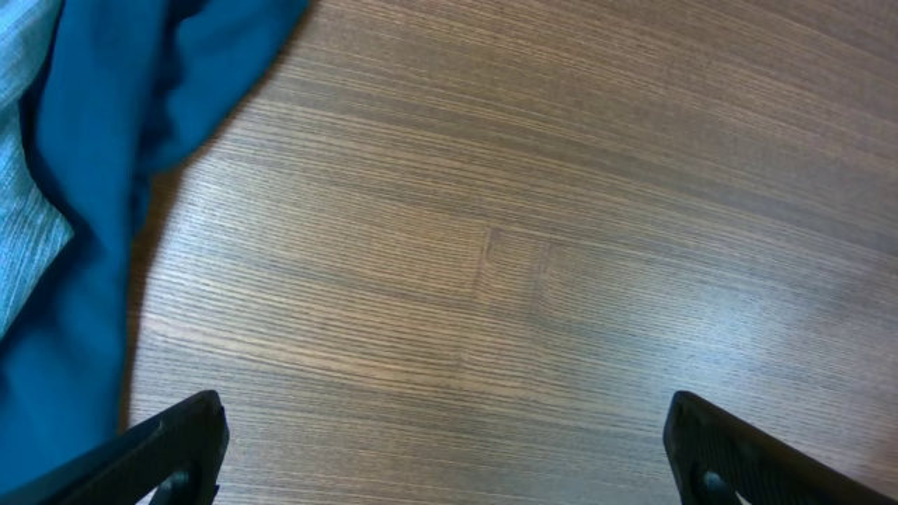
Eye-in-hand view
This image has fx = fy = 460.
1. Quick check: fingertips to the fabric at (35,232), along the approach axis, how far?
Something like 98 mm.
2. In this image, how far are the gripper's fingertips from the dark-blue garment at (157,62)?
Looks like 215 mm.
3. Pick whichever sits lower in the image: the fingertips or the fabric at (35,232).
In the image, the fingertips appear lower than the fabric at (35,232).
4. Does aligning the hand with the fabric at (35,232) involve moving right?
no
